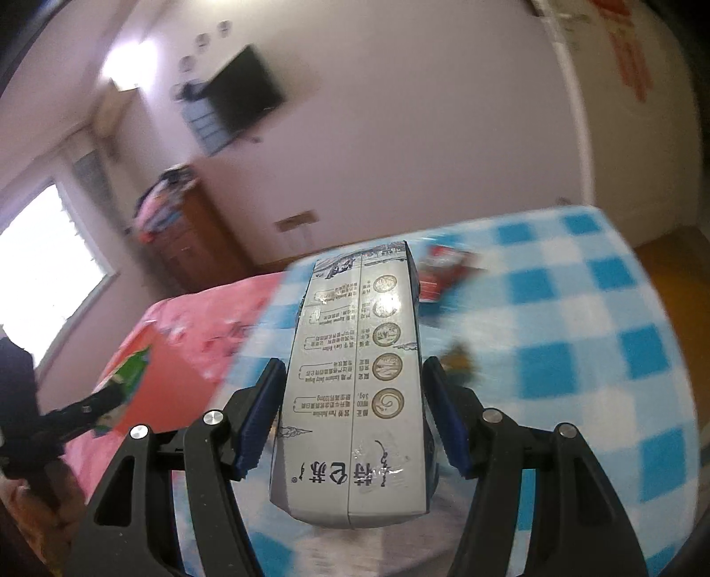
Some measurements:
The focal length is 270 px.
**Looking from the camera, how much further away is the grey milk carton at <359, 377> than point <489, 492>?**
around 0.051 m

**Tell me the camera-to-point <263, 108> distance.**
around 1.163 m

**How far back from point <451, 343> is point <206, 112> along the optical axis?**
around 0.966 m

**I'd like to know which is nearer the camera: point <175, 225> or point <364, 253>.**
point <364, 253>

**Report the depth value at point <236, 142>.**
around 1.457 m

